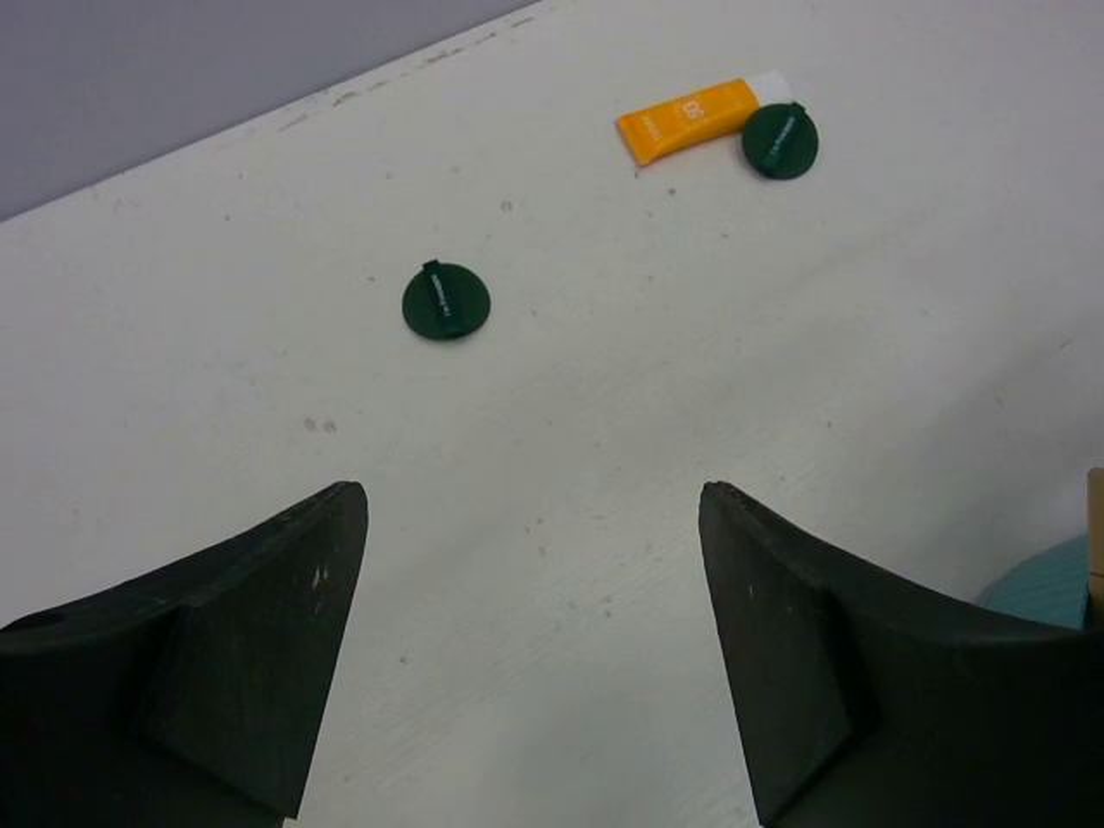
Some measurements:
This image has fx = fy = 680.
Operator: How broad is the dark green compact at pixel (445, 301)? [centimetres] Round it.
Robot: Something like 5cm.
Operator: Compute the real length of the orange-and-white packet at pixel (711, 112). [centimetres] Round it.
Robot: around 12cm
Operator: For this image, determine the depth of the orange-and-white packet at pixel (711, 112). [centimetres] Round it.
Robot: Roughly 44cm from the viewpoint.
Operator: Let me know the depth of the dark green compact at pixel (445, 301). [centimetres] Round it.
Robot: Roughly 39cm.
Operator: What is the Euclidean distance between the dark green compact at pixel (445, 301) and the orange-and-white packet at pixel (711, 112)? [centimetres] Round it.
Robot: That's roughly 22cm.
